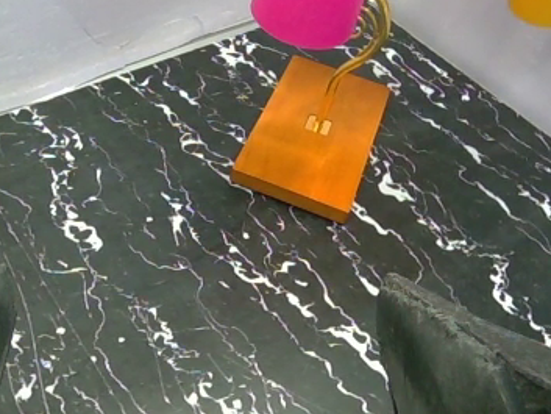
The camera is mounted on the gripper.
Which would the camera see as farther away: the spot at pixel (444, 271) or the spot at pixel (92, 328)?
spot at pixel (444, 271)

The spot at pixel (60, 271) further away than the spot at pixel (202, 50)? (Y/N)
N

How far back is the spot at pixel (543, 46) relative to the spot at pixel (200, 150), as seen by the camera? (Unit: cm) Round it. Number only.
14

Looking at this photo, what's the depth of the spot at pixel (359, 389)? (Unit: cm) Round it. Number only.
49

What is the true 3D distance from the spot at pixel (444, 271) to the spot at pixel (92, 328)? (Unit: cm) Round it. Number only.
33

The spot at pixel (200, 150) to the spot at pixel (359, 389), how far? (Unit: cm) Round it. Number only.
28

